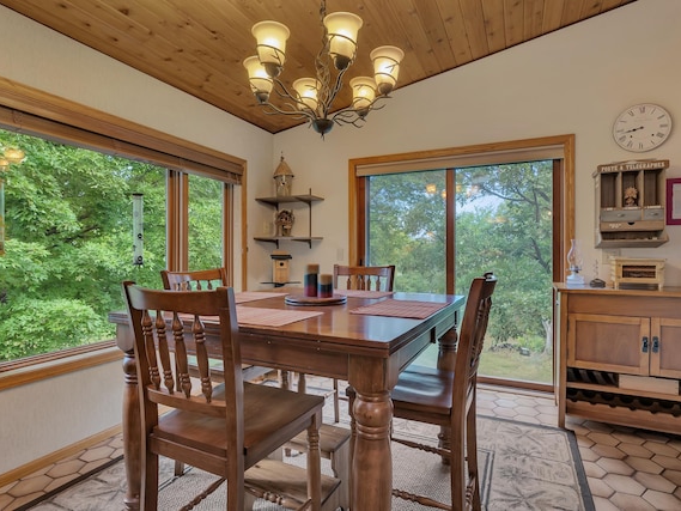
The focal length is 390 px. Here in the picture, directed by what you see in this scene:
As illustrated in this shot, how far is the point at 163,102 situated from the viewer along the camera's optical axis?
105 inches

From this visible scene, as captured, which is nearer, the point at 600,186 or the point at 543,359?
the point at 600,186

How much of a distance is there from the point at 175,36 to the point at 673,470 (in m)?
3.56

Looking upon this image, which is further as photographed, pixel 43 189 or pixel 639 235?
pixel 639 235

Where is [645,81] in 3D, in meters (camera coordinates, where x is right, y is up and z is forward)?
(2.05, 1.16, 2.61)

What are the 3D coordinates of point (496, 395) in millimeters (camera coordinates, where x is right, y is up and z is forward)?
(1198, -1079, 3002)

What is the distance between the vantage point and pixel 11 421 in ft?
6.20

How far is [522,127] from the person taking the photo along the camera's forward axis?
2.93 metres

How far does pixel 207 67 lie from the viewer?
8.61ft

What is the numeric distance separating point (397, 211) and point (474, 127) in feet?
3.03

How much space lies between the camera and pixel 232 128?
10.8 feet

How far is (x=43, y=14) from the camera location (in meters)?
1.92

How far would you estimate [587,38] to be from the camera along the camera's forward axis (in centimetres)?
276

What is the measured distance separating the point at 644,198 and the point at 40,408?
12.1 ft

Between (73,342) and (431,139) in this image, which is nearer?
(73,342)

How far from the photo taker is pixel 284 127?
3.74 metres

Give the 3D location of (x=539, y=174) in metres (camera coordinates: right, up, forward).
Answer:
(1.54, 0.63, 3.02)

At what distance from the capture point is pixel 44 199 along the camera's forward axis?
2.13 meters

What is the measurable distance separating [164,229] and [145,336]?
6.08ft

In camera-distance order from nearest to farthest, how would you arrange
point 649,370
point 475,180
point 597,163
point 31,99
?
point 31,99 → point 649,370 → point 597,163 → point 475,180

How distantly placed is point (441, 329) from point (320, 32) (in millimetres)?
1936

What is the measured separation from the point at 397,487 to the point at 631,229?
2.07 m

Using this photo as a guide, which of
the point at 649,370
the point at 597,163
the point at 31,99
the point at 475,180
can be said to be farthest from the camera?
the point at 475,180
